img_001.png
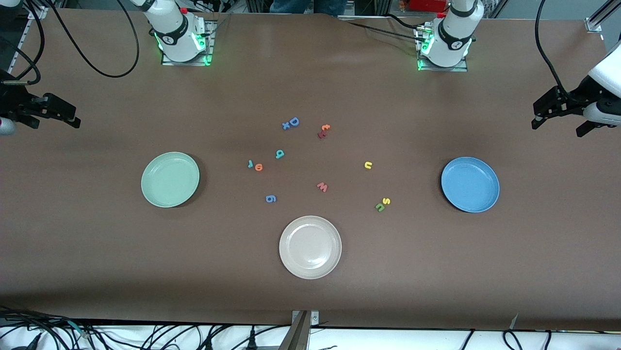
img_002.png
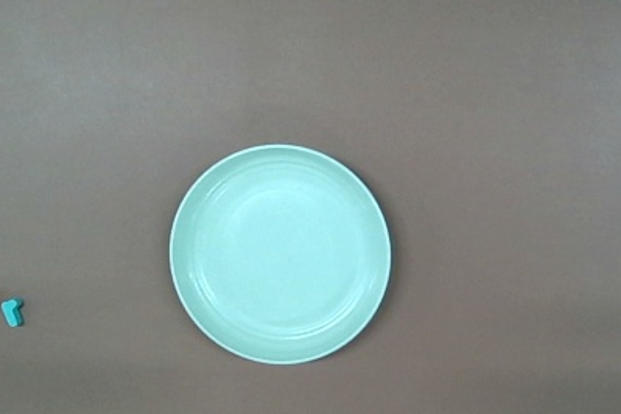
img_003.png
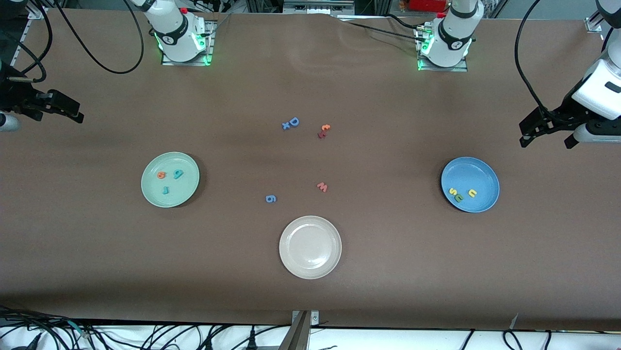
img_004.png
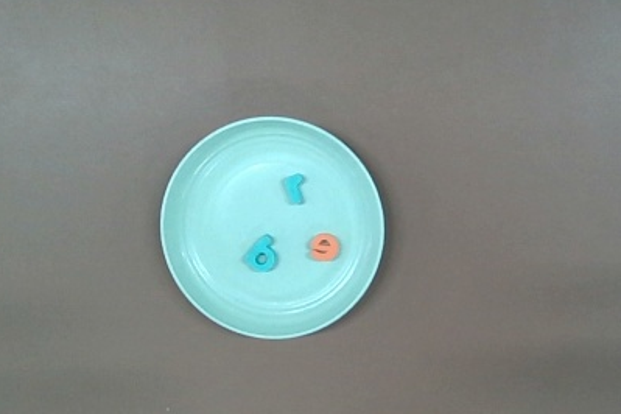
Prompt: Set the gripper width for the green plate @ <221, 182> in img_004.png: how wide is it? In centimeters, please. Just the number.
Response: 20.0

